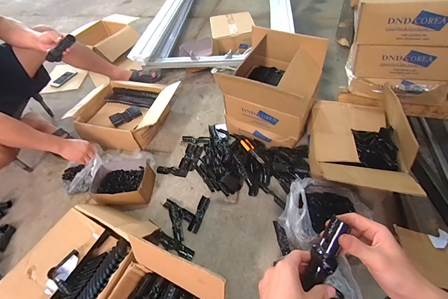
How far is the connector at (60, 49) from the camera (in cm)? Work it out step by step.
Endpoints: (74, 36), (48, 61)
Actual size ~ 12.9 cm
Size in the image = sqrt((74 - 48)**2 + (61 - 36)**2) = 36 px
Focal length ~ 250 px
Distance from the camera = focal length * actual size / size in the image = 250 * 12.9 / 36 = 89.6 cm
